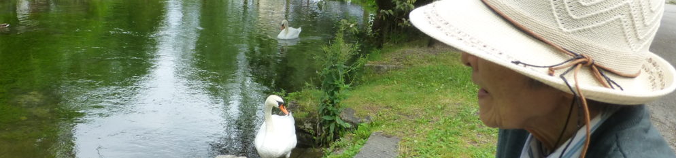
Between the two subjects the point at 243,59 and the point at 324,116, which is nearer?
the point at 324,116

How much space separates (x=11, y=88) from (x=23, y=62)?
1613mm

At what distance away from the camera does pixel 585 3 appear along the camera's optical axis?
4.03ft

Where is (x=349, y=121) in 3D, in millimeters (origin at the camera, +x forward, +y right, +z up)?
(6174, 108, -411)

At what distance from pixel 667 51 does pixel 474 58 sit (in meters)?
9.89

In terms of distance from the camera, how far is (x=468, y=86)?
7245 millimetres

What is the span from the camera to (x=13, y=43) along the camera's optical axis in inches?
433

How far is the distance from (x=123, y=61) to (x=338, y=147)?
18.0 ft

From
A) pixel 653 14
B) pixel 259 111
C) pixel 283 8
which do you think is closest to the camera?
pixel 653 14

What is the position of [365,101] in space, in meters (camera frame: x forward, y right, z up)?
(6.74, 0.29, -0.24)

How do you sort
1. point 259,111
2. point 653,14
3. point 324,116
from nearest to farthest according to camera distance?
point 653,14 < point 324,116 < point 259,111

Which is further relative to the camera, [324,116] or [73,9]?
[73,9]

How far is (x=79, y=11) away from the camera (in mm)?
15745

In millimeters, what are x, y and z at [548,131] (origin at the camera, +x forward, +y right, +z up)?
(1401, 458, -113)

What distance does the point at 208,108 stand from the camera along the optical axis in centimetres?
750

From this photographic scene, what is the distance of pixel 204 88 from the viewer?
27.8 feet

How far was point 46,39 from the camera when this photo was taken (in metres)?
11.5

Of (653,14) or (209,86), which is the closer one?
(653,14)

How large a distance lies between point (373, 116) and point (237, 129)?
61.9 inches

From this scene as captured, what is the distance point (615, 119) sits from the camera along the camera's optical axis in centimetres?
123

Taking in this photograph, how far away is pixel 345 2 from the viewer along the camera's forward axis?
21.1 m

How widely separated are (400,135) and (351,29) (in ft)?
15.7

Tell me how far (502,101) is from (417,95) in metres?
5.50
